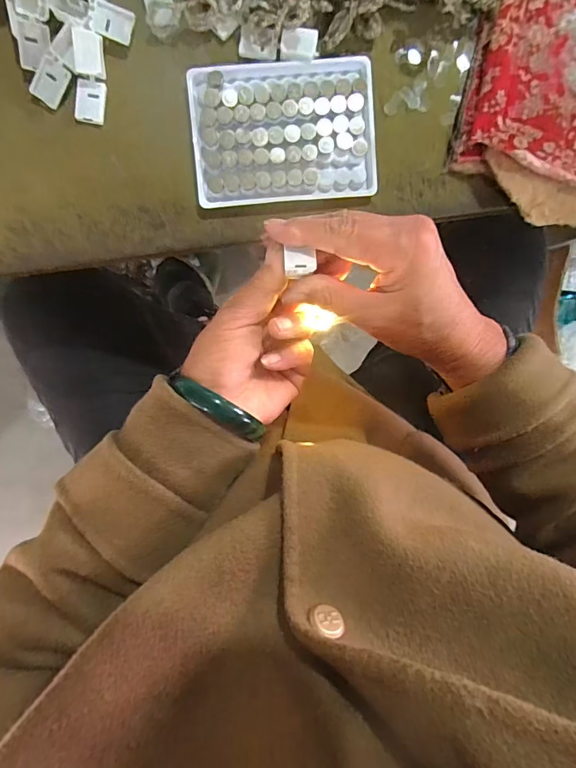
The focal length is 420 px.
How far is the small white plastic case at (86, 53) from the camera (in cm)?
28.4
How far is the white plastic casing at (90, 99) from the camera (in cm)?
29.7
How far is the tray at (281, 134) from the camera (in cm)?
30.1
